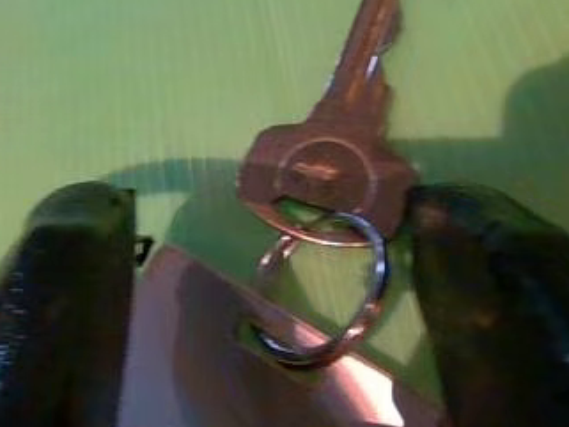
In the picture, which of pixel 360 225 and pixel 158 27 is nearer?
pixel 360 225

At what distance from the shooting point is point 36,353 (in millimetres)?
66

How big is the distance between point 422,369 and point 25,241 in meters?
0.055

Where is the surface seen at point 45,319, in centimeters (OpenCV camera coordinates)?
(-2.3, 1.0, 7.0)

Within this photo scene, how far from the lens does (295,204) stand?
111 mm

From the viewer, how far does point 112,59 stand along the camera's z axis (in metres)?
0.140

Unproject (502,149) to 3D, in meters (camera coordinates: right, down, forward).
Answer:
(0.030, -0.009, 0.103)

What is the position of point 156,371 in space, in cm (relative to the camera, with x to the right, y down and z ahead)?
(-1.9, 2.4, 10.9)

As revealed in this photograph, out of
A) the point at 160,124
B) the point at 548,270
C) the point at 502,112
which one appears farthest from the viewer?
the point at 160,124

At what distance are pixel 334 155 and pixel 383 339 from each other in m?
0.028

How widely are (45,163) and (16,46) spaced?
3.5cm

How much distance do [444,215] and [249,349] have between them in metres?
0.033

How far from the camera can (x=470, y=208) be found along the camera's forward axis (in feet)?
0.324

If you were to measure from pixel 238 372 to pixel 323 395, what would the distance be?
0.013 meters

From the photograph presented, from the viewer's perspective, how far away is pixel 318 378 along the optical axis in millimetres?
100

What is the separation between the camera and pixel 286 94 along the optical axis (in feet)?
0.394

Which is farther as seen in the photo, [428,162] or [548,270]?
[428,162]

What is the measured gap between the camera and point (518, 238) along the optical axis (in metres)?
0.086

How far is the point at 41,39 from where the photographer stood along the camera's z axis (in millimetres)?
152

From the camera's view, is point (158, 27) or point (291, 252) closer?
point (291, 252)

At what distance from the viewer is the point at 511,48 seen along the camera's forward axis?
107 mm

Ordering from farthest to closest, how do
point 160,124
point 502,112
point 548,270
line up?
point 160,124, point 502,112, point 548,270

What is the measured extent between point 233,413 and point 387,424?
2.2 cm
